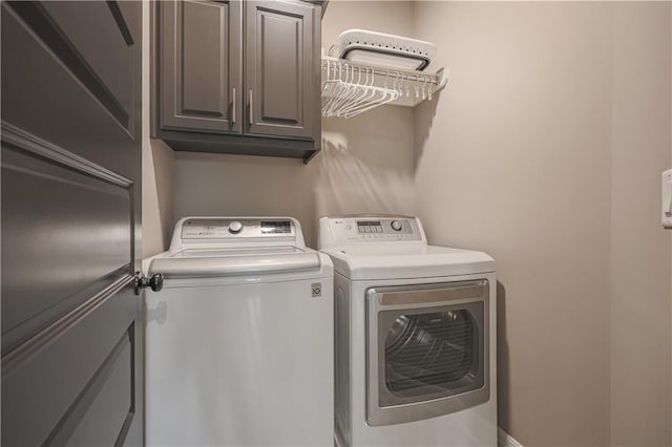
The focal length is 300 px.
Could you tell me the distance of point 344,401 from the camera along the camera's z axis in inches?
49.2

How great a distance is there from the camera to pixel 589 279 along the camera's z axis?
104 centimetres

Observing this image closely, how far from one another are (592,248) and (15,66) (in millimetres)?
1458

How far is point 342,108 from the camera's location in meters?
1.90

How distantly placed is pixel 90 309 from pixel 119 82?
48 centimetres

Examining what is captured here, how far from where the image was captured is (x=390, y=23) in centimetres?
214

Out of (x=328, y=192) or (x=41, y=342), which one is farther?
(x=328, y=192)

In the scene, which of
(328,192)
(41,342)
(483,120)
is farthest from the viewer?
(328,192)

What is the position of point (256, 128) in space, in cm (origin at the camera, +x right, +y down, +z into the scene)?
(-38, -46, 143)

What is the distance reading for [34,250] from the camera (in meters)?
0.36

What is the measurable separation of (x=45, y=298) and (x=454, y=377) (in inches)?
55.0

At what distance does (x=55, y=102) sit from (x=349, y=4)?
2.19 m

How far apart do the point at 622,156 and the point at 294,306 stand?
1.20m

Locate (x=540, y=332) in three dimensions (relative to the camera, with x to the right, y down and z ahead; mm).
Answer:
(848, 451, 1229)

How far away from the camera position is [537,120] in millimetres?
1235

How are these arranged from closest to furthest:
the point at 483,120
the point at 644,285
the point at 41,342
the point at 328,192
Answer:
the point at 41,342, the point at 644,285, the point at 483,120, the point at 328,192

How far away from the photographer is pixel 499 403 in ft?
4.71

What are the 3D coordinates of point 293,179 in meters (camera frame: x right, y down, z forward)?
(-0.28, -0.29, 1.96)

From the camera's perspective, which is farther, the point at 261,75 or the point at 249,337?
the point at 261,75

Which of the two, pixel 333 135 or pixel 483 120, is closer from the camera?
pixel 483 120

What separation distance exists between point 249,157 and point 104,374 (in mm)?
1496

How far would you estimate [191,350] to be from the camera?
991 mm

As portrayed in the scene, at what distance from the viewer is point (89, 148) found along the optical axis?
512 mm
